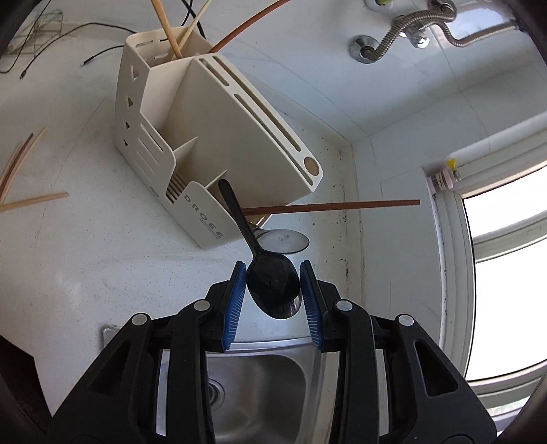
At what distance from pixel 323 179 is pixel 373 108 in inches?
8.66

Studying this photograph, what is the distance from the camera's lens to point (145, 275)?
0.21 meters

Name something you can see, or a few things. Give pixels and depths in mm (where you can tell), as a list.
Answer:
- metal spoon [283, 239]: 158 mm
- white worktop [68, 273]
- cream utensil holder [191, 113]: 173 mm
- dark brown chopstick [335, 205]: 176 mm
- black spoon [273, 290]: 110 mm
- steel sink [253, 379]: 268 mm

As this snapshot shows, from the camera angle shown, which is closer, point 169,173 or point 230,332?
point 230,332

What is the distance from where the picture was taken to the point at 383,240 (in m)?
0.41

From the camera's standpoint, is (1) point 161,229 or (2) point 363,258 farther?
(2) point 363,258

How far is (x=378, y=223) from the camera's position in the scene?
1.403ft

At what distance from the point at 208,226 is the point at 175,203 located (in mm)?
51

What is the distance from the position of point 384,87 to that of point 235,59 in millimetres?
323

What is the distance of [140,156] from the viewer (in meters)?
0.19

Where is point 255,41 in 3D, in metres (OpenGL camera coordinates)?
(-0.031, 0.329, -0.294)

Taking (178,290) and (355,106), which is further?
(355,106)

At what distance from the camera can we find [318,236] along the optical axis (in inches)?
16.24

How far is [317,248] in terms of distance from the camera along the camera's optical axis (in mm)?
402

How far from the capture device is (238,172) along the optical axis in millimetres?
195

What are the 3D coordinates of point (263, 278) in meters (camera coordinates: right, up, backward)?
(-0.005, -0.035, -0.113)

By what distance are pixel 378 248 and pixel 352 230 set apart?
0.268 ft

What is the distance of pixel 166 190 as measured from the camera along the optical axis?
0.694 feet
